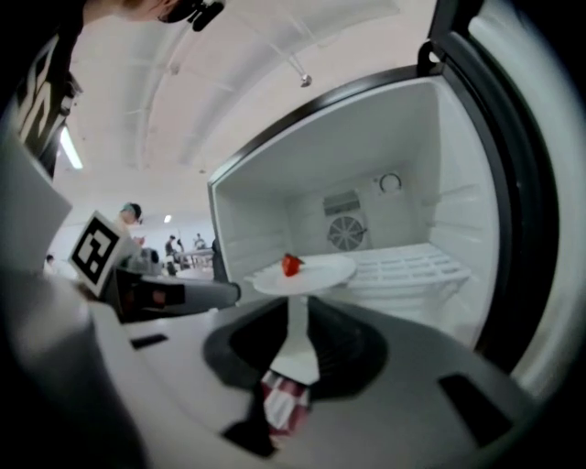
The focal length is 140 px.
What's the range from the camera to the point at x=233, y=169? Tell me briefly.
The depth is 0.199 m.
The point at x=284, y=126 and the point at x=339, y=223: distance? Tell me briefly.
That's roughly 0.239 m.
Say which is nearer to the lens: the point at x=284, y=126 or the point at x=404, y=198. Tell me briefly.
The nearer one is the point at x=284, y=126.
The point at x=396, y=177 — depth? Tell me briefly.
Looks like 0.244 m.
